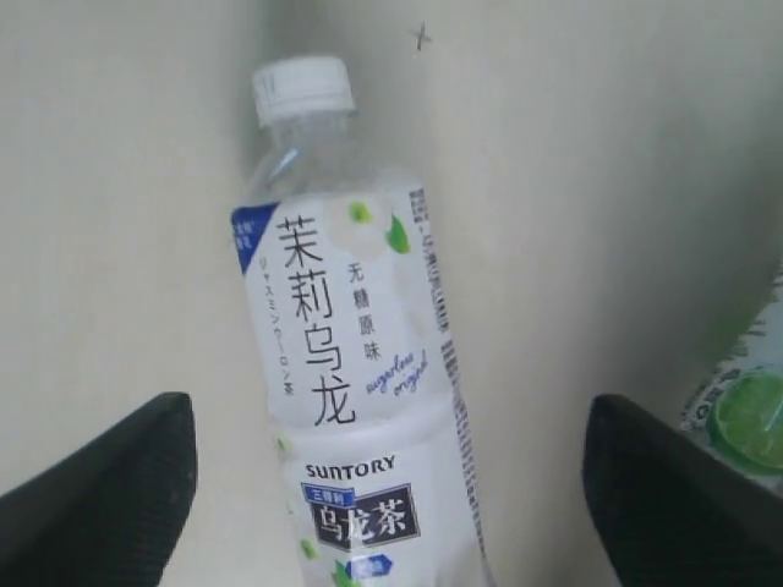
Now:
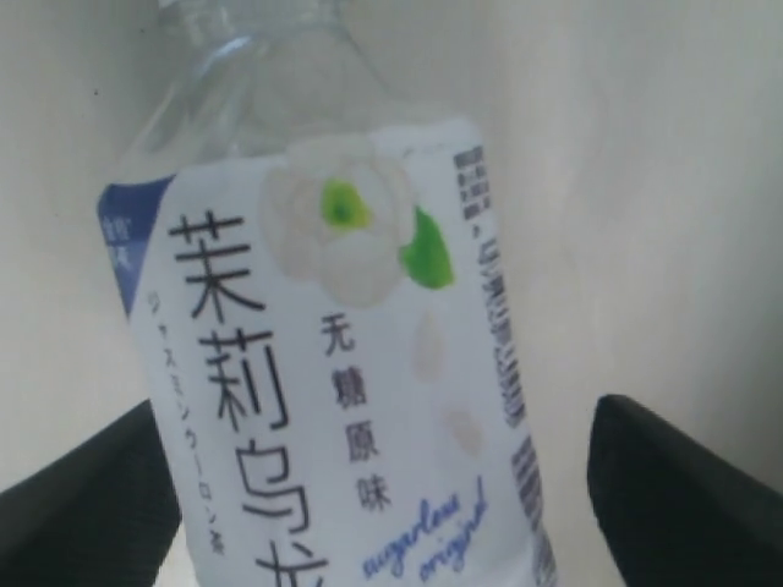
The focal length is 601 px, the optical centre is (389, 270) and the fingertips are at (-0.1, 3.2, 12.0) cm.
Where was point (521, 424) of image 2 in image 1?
[446, 332]
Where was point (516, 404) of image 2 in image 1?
[444, 320]
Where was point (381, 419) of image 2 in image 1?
[375, 314]
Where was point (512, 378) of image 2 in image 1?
[440, 307]
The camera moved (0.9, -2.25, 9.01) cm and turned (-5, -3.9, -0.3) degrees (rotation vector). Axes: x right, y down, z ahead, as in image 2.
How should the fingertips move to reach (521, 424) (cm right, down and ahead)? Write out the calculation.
Same point in image 1: (446, 332)
Lens distortion: small
Without the rotation = (446, 332) rotated by (5, 3.9, 0.3) degrees = (487, 280)
Disparity in y = 280 - 424 = -144 px
Pixels from centre = 280 - 270 = 10 px
Depth = (focal length * move down - pixels from centre * move ahead) / disparity = (601 * (-2.25) - 10 * 9.01) / (-144) = (-1352.25 - 90.1) / (-144) = -1442.35 / (-144) = 10.0 cm
Right of the camera = (x - centre x) * depth / focal length = (521 - 389) * 10.0 / 601 = 2.2 cm
Down from the camera = (y - centre y) * depth / focal length = (424 - 270) * 10.0 / 601 = 2.6 cm
Offset = (right, down, depth) - fingertips = (2.2, 2.6, 10.0) - (-0.1, 3.2, 12.0) = (2.3, -0.6, -2.0) cm
Is that point where the fingertips would close? maybe
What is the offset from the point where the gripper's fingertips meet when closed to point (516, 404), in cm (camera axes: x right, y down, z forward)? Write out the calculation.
Same point in image 1: (444, 320)
Lens distortion: small
Without the rotation = (444, 320) rotated by (5, 3.9, 0.3) degrees = (485, 268)
Disparity in y = 268 - 404 = -136 px
Pixels from centre = 268 - 270 = -2 px
Depth = (focal length * move down - pixels from centre * move ahead) / disparity = (601 * (-2.25) - (-2) * 9.01) / (-136) = (-1352.25 - (-18.02)) / (-136) = -1334.23 / (-136) = 9.8 cm
Right of the camera = (x - centre x) * depth / focal length = (516 - 389) * 9.8 / 601 = 2.1 cm
Down from the camera = (y - centre y) * depth / focal length = (404 - 270) * 9.8 / 601 = 2.2 cm
Offset = (right, down, depth) - fingertips = (2.1, 2.2, 9.8) - (-0.1, 3.2, 12.0) = (2.2, -1.0, -2.2) cm
Is that point where the fingertips would close? maybe
